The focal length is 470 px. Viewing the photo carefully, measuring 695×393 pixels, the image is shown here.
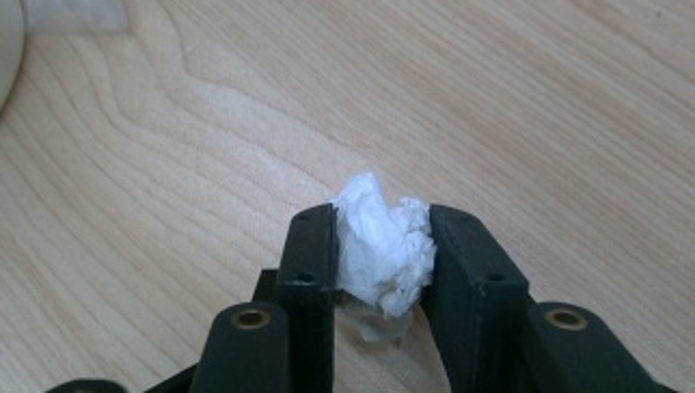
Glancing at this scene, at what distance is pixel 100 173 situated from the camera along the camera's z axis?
0.142 m

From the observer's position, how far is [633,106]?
14.0cm

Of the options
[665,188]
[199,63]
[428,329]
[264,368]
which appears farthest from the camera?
[199,63]

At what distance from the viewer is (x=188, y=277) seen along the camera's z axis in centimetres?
12.7

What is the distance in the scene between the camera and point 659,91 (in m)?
0.142

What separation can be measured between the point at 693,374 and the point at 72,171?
177mm

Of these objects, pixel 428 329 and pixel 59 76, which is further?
pixel 59 76

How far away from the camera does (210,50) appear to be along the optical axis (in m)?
0.158

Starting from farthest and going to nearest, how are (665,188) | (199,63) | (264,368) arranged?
(199,63) → (665,188) → (264,368)

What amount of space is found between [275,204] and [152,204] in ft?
0.120

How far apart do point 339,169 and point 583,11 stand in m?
0.096

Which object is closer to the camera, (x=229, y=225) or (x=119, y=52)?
(x=229, y=225)

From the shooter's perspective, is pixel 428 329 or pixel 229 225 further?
pixel 229 225

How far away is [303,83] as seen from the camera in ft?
0.494

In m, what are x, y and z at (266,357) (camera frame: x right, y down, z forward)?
(-0.011, 0.021, 0.060)

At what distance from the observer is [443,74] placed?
0.488 ft

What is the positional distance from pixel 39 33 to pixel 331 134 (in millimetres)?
113

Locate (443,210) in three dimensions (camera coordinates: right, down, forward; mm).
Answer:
(20, 3, 97)

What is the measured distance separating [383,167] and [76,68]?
11.0cm

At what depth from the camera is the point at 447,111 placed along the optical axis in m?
0.143

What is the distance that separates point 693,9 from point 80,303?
20.6 cm

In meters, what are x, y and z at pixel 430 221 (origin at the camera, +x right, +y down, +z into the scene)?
(0.017, 0.005, 0.097)

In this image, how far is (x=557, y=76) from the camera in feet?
0.478
